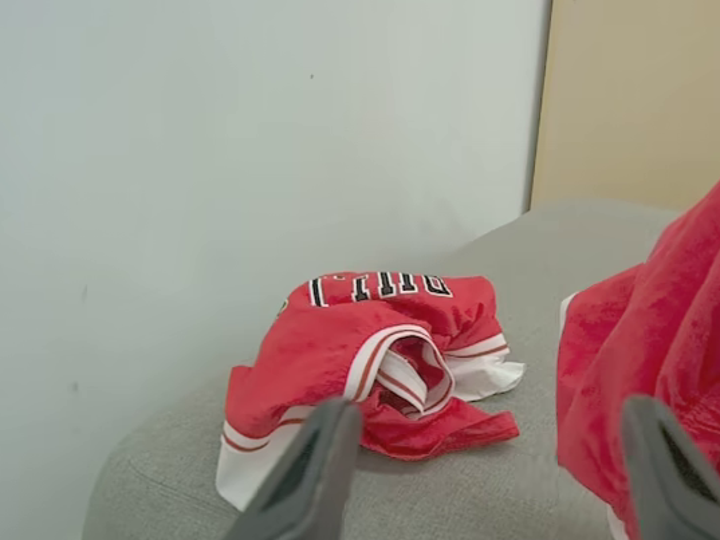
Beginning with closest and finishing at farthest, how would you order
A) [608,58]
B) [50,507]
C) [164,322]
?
1. [50,507]
2. [164,322]
3. [608,58]

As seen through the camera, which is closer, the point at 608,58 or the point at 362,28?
the point at 362,28

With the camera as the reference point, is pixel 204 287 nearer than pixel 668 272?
No

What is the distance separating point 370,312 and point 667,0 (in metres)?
1.26

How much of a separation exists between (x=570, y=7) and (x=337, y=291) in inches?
48.39

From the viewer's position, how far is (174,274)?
0.80 m

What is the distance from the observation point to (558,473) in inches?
15.79

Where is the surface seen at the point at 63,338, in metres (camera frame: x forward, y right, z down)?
(0.696, -0.289, 0.070)

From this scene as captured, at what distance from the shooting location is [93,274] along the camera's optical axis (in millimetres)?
714

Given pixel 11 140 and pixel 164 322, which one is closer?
pixel 11 140

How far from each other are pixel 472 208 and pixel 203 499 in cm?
109.5

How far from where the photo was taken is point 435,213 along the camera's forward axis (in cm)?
129.8

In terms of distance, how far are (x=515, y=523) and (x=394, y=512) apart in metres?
0.07

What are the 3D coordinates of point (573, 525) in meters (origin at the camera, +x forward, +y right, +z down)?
(0.363, 0.127, 0.153)

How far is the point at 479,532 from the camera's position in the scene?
371mm

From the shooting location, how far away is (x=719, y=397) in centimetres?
18.7

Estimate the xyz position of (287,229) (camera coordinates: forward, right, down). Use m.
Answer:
(0.951, -0.095, -0.053)

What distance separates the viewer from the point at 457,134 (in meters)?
1.31

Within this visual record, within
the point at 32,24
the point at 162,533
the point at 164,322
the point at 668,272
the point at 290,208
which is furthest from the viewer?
the point at 290,208

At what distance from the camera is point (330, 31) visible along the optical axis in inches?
37.39

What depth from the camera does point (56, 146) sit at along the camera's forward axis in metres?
0.67

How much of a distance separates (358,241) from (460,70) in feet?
1.36

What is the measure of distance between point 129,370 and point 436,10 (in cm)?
77.3
